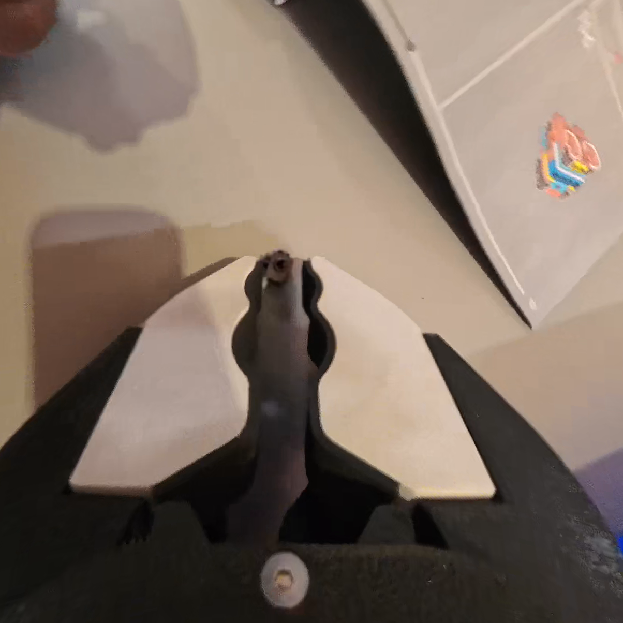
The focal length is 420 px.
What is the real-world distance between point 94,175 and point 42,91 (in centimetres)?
3.4

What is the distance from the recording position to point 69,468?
0.06 meters

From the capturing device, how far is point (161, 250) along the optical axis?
14.2cm

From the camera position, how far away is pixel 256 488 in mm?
145

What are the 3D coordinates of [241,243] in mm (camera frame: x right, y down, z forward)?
(-26, -26, 150)

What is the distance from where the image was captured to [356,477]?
70 mm

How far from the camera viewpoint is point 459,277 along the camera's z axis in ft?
0.57

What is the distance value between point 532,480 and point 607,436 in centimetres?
14.7

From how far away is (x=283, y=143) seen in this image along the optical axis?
0.514ft

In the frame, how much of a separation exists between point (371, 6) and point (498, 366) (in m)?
0.14

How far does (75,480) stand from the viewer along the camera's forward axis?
63mm

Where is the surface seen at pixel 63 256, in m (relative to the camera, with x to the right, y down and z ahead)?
(-0.083, -0.019, 0.133)

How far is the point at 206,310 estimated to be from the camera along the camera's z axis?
10.0 centimetres

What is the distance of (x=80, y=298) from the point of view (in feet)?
0.44

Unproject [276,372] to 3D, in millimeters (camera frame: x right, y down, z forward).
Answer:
(-14, 21, 150)
